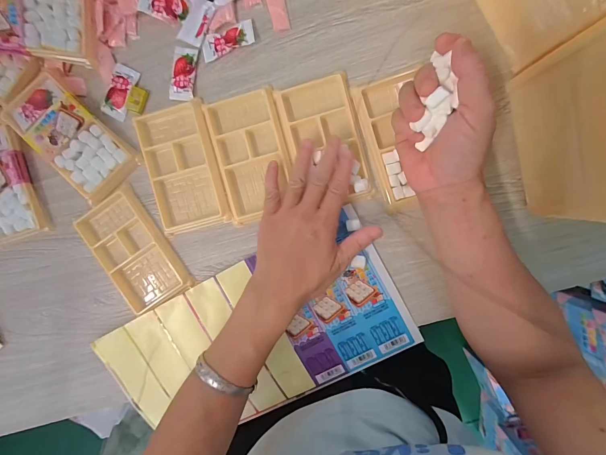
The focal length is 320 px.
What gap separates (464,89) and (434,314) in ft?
0.745

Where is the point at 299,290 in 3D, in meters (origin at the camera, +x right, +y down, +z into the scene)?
(-0.003, 0.057, 0.290)

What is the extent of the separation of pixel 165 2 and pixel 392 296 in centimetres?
40.2

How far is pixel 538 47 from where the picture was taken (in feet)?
0.963

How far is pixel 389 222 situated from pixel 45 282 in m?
0.408

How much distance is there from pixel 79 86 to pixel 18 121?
0.074 metres

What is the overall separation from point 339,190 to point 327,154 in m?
0.038

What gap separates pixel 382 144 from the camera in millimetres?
343

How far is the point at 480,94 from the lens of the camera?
22.7 cm

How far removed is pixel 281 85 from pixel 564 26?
0.254 meters

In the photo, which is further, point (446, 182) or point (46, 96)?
point (46, 96)

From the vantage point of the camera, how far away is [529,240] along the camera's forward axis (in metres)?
0.339

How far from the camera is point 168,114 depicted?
356 millimetres

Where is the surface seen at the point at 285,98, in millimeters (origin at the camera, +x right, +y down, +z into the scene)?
(-20, -140, 345)

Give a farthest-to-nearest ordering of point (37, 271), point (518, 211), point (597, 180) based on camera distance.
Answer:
point (37, 271) > point (518, 211) > point (597, 180)

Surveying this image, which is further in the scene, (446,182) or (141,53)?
(141,53)

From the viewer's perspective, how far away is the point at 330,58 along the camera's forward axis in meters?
0.344

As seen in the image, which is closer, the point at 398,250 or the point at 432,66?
the point at 432,66

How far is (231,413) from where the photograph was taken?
289 mm

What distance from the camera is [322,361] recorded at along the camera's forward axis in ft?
1.179

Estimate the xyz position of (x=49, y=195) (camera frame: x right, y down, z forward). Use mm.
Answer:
(-298, -37, 372)

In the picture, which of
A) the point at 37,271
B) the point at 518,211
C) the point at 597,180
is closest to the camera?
the point at 597,180

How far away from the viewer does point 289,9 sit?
0.342 m
